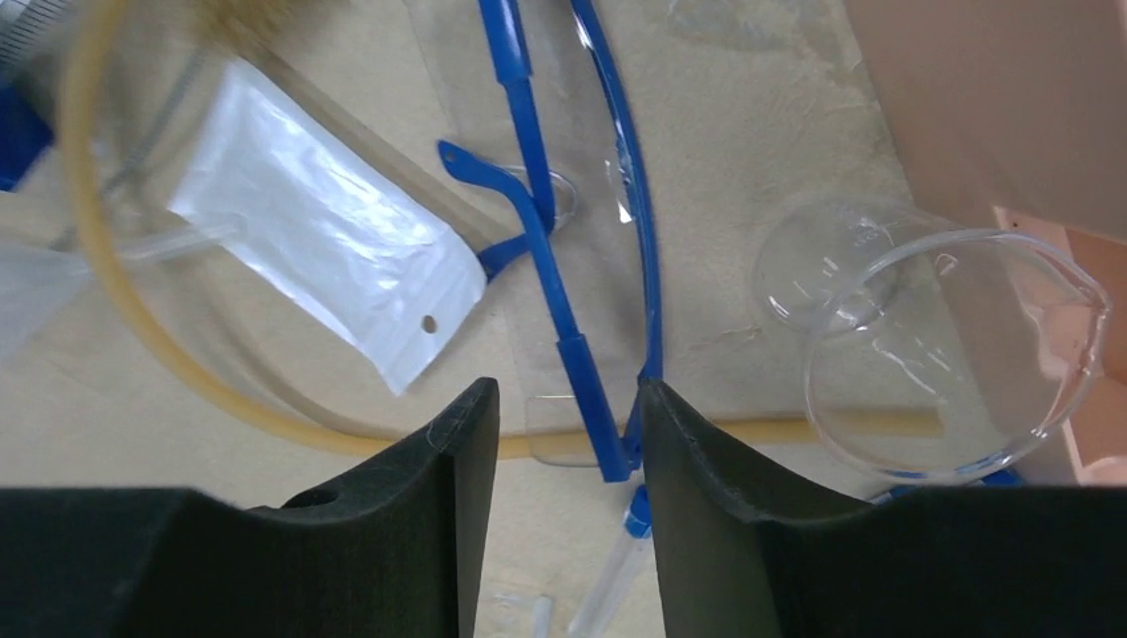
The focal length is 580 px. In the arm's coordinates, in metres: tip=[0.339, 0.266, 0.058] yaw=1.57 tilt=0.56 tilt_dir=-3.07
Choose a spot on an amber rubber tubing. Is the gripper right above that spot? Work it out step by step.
Amber rubber tubing: at (113, 281)
Going straight down, the gripper lands at: (568, 383)
Error right in the image ≈ -0.145 m
Error up in the image ≈ 0.019 m
Image right, in the arm's axes = (cos(yaw), sin(yaw)) = (cos(1.57), sin(1.57)) = (0.001, 1.000)
Image up, in the arm's axes = (-sin(yaw), cos(yaw)) = (-1.000, 0.001)
Move = error right × image right + error up × image up = -0.145 × (0.001, 1.000) + 0.019 × (-1.000, 0.001) = (-0.019, -0.145) m
New position = tip + move = (0.339, 0.266) + (-0.019, -0.145) = (0.320, 0.121) m
Length of the move = √((-0.019)² + (-0.145)²) = 0.146 m
Lined up (within 0.02 m)? 0.146 ≥ 0.02, so no
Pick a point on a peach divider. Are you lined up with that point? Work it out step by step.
Peach divider: at (957, 81)
Going straight down, the gripper lands at: (568, 383)
Error right in the image ≈ 0.084 m
Error up in the image ≈ 0.072 m
Image right, in the arm's axes = (cos(yaw), sin(yaw)) = (cos(1.57), sin(1.57)) = (0.001, 1.000)
Image up, in the arm's axes = (-sin(yaw), cos(yaw)) = (-1.000, 0.001)
Move = error right × image right + error up × image up = 0.084 × (0.001, 1.000) + 0.072 × (-1.000, 0.001) = (-0.072, 0.084) m
New position = tip + move = (0.339, 0.266) + (-0.072, 0.084) = (0.267, 0.350) m
Length of the move = √((-0.072)² + 0.084²) = 0.111 m
Lined up (within 0.02 m)? 0.111 ≥ 0.02, so no
